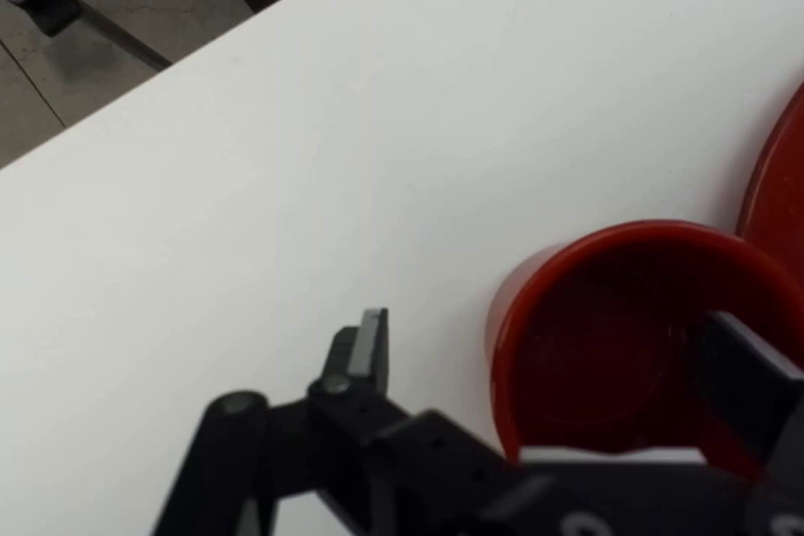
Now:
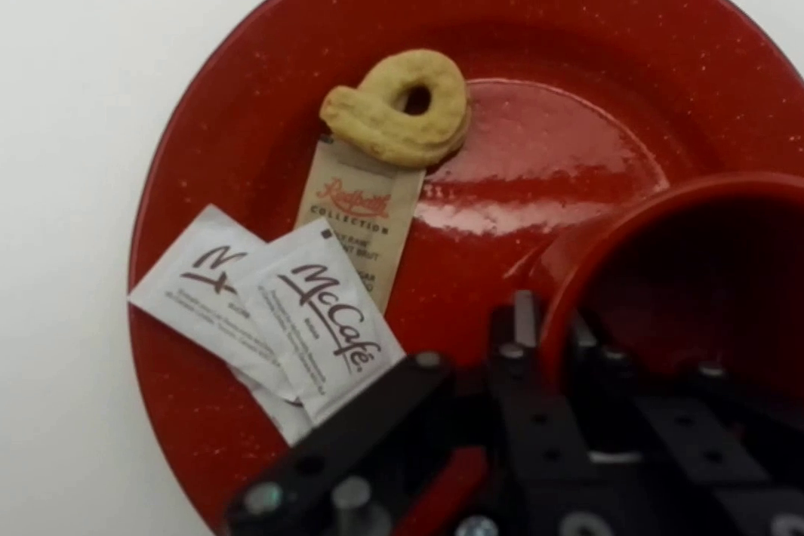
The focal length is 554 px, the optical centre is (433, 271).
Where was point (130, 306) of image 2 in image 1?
hidden
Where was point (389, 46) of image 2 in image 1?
out of view
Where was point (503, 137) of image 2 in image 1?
out of view
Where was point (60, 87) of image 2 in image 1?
hidden
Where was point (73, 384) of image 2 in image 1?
hidden
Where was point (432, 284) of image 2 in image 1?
out of view
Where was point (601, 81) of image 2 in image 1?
out of view
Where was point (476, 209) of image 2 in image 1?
out of view
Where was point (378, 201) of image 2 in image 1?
out of view
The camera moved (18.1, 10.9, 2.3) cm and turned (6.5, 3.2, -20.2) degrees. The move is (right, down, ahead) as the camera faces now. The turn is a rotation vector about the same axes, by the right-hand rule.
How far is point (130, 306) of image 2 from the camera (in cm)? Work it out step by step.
Same point in image 1: hidden, so can't triangulate
Estimated depth ≈ 18.2 cm
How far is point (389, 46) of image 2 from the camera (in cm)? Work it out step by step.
Same point in image 1: out of view, so can't triangulate
Estimated depth ≈ 20.1 cm
